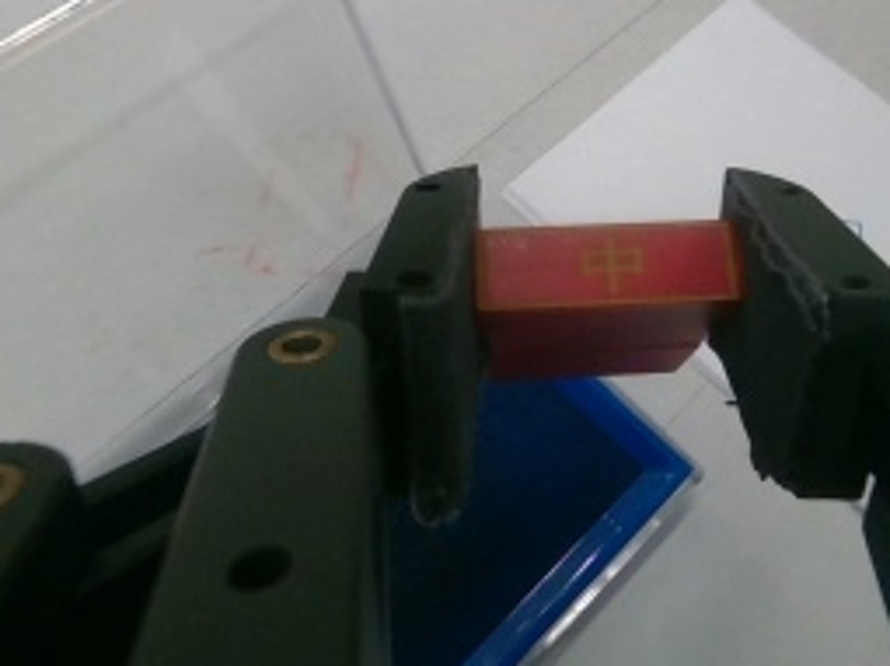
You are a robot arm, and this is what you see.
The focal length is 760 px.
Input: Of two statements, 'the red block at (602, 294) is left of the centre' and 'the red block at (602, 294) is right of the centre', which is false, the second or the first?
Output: the first
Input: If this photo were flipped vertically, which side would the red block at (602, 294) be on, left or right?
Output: right
